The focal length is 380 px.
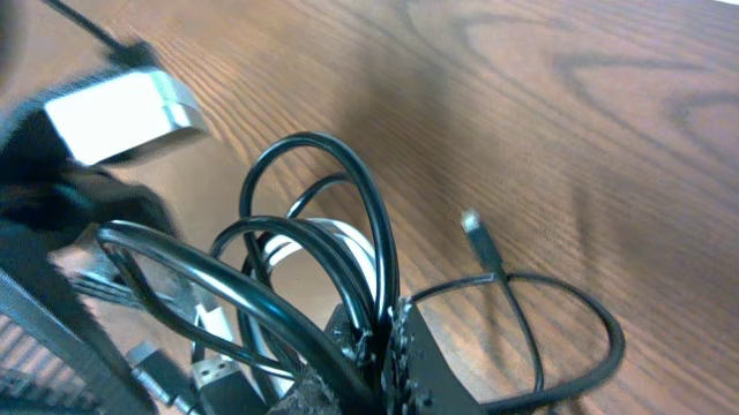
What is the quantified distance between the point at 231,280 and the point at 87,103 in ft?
0.374

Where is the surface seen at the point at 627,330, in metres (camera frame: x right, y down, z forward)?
(0.167, 0.080, 0.237)

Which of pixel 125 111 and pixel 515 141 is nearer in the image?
pixel 125 111

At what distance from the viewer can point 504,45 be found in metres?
0.350

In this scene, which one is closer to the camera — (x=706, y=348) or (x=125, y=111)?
(x=125, y=111)

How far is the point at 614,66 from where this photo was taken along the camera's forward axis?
305 millimetres

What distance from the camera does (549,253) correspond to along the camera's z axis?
27.0 cm

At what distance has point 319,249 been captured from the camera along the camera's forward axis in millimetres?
104

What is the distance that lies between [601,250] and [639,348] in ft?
0.212

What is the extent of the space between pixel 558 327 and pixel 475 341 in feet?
0.183

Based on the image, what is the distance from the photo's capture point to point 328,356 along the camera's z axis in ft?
0.223

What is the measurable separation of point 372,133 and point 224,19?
13.04 inches

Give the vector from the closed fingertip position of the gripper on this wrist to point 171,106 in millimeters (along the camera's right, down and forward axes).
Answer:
(-75, -73, 50)

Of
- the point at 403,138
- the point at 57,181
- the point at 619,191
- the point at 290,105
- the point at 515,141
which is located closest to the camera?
the point at 57,181

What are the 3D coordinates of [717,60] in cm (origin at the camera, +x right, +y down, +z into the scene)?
(26.4, -10.9, 27.9)

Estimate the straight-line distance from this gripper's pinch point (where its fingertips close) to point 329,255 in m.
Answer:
0.025

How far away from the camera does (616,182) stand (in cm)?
27.2

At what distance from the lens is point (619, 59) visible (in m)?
0.306

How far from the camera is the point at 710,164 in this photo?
255 millimetres

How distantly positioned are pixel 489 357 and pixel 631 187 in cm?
15.9

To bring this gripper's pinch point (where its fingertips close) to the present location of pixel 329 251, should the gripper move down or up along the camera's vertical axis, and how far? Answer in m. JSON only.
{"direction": "up", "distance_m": 0.022}

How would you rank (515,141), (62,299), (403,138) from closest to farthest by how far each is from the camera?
1. (62,299)
2. (515,141)
3. (403,138)

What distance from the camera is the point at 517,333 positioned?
0.258 meters

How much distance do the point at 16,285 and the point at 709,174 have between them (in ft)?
1.212

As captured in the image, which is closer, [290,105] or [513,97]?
[513,97]

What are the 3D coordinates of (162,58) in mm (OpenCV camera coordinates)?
(-302, -219, 551)

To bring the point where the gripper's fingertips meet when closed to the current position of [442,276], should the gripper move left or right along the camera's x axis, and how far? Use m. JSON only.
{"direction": "right", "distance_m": 0.060}
